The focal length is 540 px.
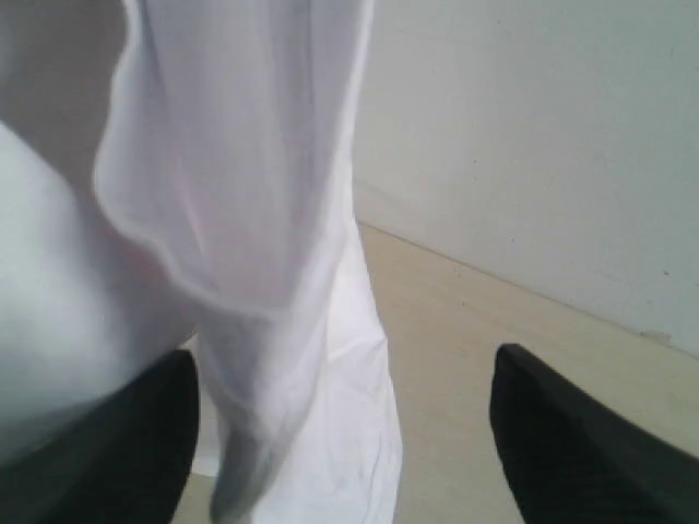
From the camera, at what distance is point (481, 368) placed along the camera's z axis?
0.424m

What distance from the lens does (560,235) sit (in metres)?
0.456

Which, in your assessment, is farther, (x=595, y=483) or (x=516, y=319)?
(x=516, y=319)

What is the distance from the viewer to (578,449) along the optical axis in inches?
3.25

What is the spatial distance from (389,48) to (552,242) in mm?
218

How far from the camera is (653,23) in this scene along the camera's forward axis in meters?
0.345

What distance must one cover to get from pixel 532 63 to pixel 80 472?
0.406 m

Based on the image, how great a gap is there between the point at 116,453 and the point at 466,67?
41.4cm

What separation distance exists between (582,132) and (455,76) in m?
0.109

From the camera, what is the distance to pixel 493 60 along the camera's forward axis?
1.370 feet

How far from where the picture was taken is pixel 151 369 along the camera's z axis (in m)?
0.103

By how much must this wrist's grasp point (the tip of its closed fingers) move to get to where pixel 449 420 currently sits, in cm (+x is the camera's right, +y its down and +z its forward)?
(7.1, 9.6, 26.5)

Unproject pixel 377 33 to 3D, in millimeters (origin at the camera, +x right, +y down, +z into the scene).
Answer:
(25, -177, 464)

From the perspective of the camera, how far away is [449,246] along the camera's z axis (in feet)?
1.751

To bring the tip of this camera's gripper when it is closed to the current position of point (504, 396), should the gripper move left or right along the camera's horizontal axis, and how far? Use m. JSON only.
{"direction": "right", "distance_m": 0.031}

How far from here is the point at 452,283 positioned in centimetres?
50.8

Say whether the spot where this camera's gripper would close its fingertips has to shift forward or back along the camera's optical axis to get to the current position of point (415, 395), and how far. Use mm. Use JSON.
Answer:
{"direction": "forward", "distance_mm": 283}

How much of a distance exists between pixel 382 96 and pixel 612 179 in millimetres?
206

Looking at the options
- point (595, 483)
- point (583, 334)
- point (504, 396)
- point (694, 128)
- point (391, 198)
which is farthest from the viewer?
point (391, 198)

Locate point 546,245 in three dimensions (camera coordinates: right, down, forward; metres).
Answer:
(0.172, 0.005, 0.469)

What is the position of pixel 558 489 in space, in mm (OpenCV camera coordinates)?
(35, 41, 89)

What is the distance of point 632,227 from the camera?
417 millimetres

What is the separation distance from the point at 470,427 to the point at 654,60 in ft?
0.904

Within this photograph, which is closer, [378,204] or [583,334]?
[583,334]

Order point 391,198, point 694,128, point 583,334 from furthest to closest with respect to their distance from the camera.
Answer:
point 391,198 > point 583,334 > point 694,128

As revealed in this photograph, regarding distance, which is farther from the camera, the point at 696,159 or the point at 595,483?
the point at 696,159

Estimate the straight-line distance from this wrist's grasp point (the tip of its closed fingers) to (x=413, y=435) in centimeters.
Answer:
27.9
